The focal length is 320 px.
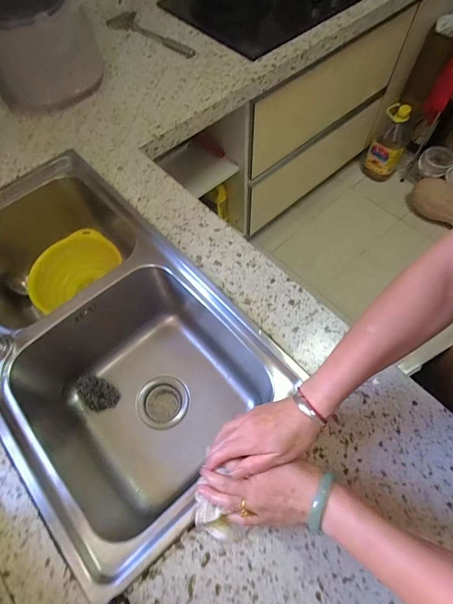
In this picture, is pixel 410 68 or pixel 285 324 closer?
pixel 285 324

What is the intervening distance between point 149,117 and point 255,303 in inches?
21.98

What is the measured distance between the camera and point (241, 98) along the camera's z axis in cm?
86.9

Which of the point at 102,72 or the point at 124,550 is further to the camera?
the point at 102,72

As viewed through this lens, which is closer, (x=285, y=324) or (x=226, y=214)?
(x=285, y=324)

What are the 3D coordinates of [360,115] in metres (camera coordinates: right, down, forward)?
(0.616, -0.853, 1.535)

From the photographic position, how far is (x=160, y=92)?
831 millimetres

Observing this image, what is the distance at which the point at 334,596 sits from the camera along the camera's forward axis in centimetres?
37.2

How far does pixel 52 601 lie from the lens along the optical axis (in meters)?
0.380

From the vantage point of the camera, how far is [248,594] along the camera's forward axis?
375 millimetres

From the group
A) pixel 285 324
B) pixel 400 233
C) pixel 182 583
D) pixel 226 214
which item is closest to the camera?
pixel 182 583

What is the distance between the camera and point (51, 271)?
74.9 cm

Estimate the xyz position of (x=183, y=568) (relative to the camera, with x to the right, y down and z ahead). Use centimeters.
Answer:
(-5.3, 33.3, 39.0)

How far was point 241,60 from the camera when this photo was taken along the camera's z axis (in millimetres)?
876

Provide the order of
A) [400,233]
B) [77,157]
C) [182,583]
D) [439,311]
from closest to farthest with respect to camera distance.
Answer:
[439,311] < [182,583] < [77,157] < [400,233]

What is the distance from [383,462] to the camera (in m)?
0.436

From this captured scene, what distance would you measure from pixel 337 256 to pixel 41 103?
1.244 meters

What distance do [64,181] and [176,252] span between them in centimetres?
32.0

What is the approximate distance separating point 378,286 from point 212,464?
1304 mm

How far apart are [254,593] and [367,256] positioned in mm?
1430

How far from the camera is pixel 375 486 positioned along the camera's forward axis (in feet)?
1.392

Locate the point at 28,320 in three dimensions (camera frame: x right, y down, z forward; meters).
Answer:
(-0.470, 0.044, 0.764)

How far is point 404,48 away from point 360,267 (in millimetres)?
851
